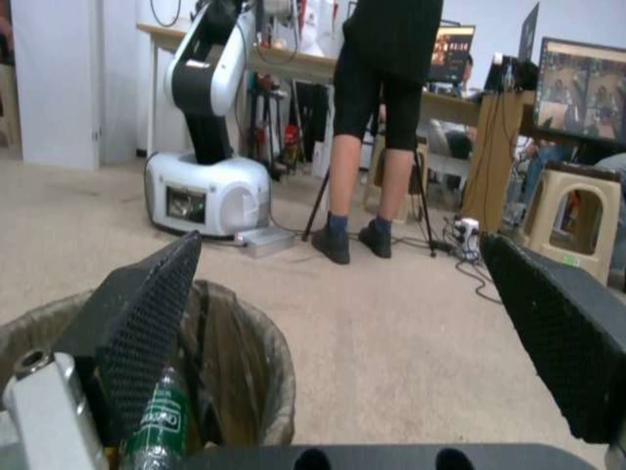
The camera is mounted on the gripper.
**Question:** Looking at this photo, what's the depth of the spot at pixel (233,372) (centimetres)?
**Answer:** Looks like 42.7 cm.

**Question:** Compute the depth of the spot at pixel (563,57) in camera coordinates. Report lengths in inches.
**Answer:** 53.9 in from the camera.

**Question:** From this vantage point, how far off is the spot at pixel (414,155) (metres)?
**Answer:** 1.336 m.

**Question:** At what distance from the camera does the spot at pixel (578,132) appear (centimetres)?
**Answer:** Depth: 135.2 cm.

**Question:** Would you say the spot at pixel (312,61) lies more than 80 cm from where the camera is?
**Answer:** Yes

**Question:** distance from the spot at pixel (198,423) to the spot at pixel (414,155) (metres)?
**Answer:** 1.156 m

